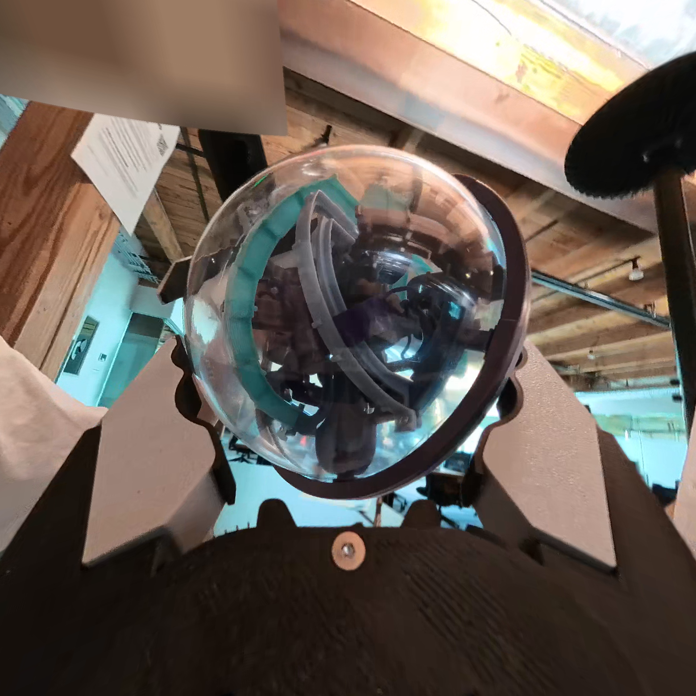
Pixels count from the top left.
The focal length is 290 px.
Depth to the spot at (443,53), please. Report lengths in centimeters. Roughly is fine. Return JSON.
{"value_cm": 146}
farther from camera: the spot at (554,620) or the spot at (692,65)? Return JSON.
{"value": "spot at (692,65)"}
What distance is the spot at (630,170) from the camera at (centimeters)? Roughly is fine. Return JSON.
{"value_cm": 85}
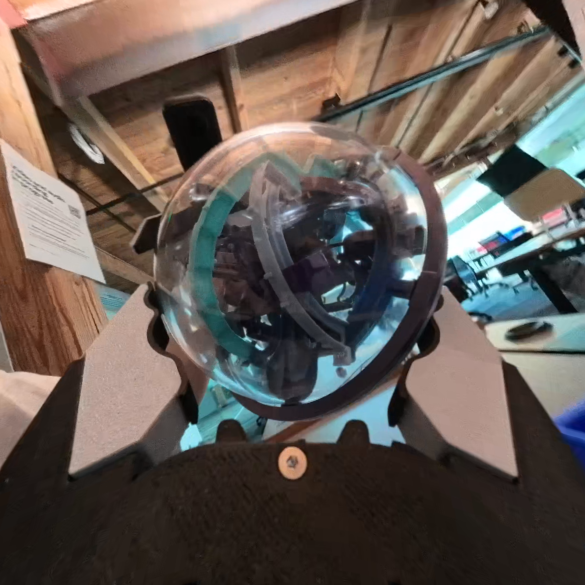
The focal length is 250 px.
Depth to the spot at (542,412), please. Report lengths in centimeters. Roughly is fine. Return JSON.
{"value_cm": 6}
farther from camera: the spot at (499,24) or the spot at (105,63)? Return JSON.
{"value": "spot at (499,24)"}
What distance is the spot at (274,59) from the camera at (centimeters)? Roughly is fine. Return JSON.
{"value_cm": 240}
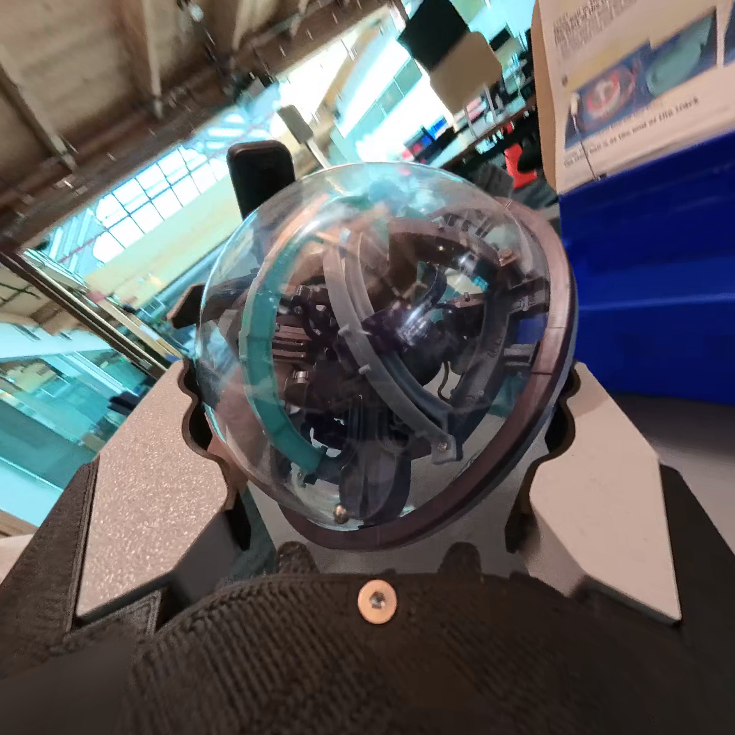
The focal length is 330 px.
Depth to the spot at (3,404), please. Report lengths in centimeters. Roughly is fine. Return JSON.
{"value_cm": 427}
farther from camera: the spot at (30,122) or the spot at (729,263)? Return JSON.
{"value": "spot at (30,122)"}
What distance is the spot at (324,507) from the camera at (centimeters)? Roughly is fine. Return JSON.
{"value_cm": 11}
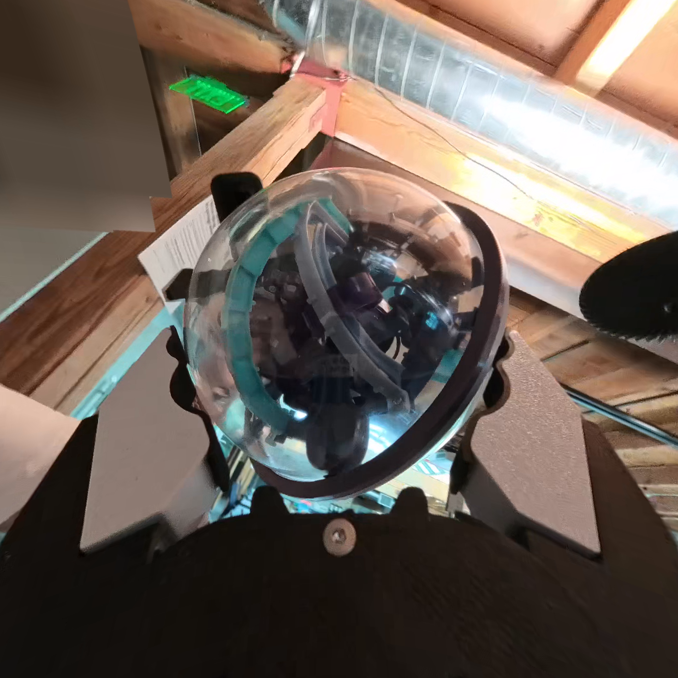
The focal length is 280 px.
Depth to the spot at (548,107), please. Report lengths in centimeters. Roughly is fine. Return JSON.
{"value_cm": 112}
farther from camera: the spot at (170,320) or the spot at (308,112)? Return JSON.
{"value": "spot at (170,320)"}
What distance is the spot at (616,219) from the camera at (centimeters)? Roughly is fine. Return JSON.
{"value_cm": 153}
